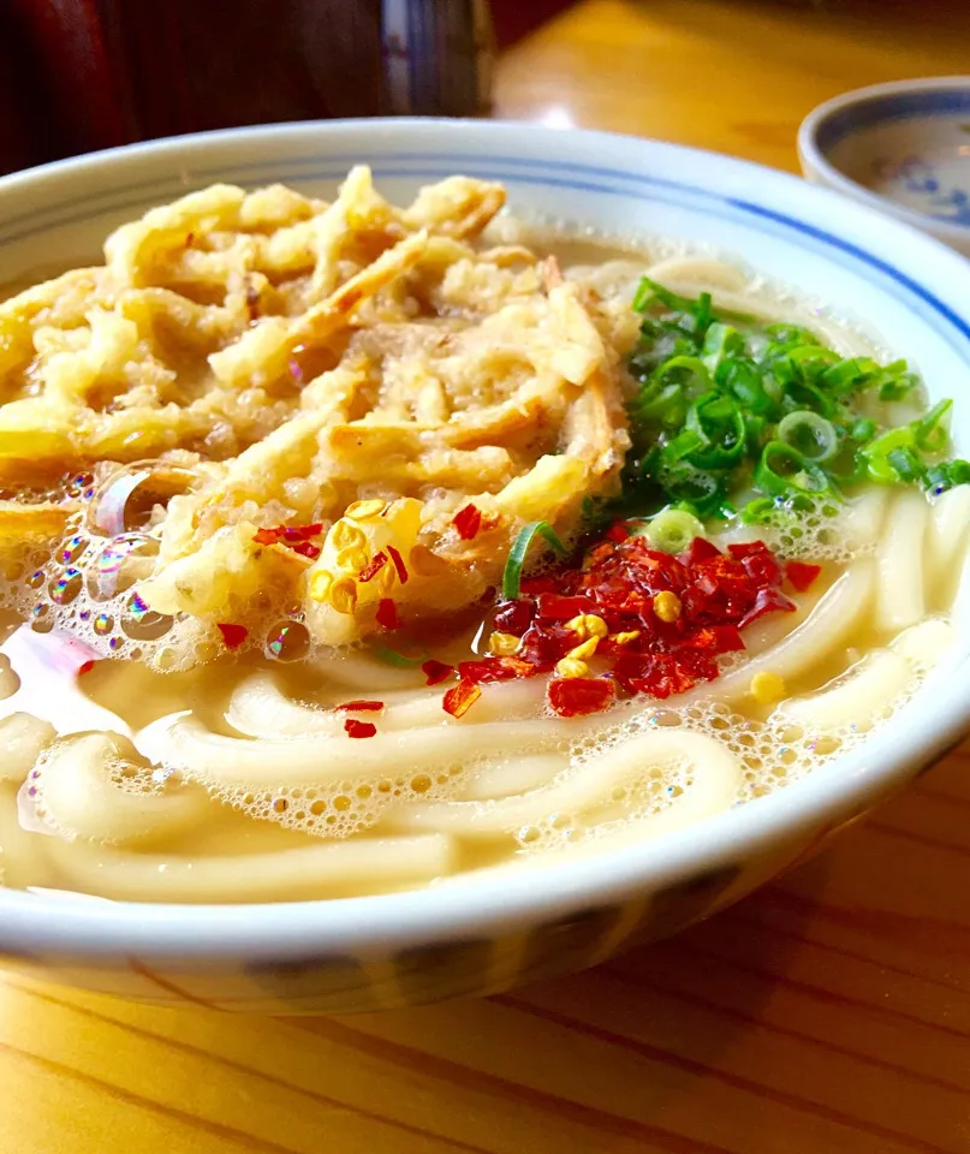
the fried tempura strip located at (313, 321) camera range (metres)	0.261
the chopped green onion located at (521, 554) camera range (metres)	0.231
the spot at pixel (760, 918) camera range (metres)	0.212
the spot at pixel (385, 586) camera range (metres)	0.222
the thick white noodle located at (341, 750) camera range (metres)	0.211
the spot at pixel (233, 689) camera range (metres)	0.225
